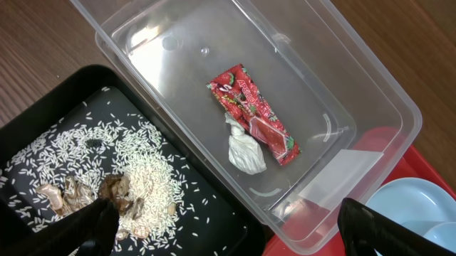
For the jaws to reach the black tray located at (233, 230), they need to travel 0 inches to the right, 6 inches down and 5 inches forward.
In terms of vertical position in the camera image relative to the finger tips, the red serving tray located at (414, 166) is further up.
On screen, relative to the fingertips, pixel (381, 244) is lower.
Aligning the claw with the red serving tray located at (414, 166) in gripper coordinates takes 10 inches to the right and 5 inches down.
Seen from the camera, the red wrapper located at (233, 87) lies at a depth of 11 inches.
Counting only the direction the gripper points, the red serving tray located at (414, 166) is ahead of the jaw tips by 8 inches.
